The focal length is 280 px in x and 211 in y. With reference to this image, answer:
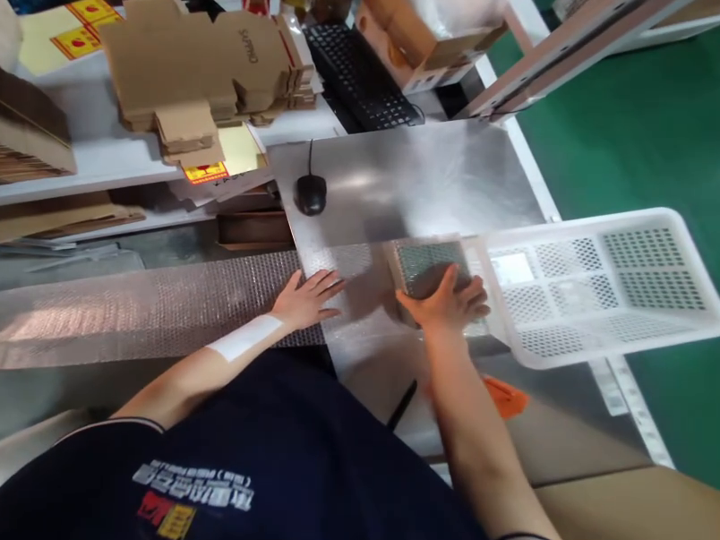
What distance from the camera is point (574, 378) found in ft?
2.50

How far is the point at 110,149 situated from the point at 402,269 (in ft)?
2.43

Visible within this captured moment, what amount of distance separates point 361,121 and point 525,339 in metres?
0.71

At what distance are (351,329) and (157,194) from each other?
1034 millimetres

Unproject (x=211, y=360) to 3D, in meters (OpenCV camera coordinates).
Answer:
(-0.196, 0.162, 0.358)

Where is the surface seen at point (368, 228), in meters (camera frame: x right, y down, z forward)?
(0.016, -0.118, 0.613)

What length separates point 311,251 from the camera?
1.899 ft

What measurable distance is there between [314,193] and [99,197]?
0.71m

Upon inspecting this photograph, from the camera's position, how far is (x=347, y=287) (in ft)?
1.96

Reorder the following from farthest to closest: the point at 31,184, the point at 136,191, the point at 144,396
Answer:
1. the point at 136,191
2. the point at 31,184
3. the point at 144,396

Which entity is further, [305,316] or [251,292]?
[251,292]

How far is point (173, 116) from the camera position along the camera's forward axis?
42.9 cm

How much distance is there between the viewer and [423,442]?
0.61 meters

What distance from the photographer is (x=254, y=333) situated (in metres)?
0.43

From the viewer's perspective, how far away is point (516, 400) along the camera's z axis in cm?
62.8

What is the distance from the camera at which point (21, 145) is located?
0.34 m

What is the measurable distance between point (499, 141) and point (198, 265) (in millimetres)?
784

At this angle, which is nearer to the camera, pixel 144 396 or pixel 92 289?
pixel 144 396

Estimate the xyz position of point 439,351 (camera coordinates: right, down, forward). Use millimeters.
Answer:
(113, 162, 495)

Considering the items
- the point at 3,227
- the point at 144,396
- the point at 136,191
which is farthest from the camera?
the point at 136,191

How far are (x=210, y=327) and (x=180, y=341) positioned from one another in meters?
0.08

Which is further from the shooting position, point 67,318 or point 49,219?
point 49,219

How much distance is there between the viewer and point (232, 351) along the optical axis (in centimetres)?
38.1
